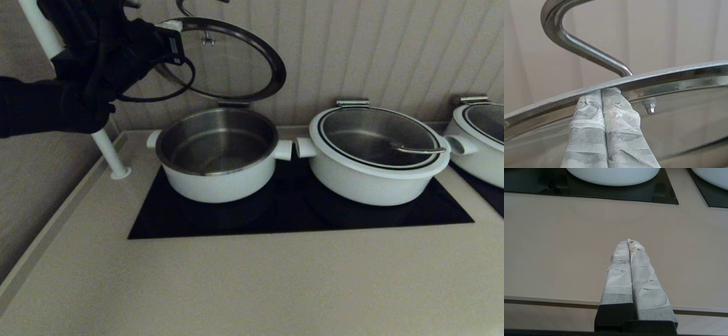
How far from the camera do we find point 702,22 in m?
0.427

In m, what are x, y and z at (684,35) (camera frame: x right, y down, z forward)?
(0.097, -0.069, 0.423)

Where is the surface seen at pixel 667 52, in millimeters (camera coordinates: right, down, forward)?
(72, -45, 421)

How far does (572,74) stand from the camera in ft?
1.216

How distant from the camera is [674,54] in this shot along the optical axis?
42.8 cm

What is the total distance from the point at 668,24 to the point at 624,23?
0.223ft

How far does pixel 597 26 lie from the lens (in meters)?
0.362

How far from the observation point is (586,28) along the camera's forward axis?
35.6 centimetres

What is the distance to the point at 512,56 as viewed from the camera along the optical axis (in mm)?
328

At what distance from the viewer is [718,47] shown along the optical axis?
45.7 cm

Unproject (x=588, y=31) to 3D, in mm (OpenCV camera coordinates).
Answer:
(-36, -67, 360)

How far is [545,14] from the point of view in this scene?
0.459 feet

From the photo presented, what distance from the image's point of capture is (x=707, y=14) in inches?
16.76
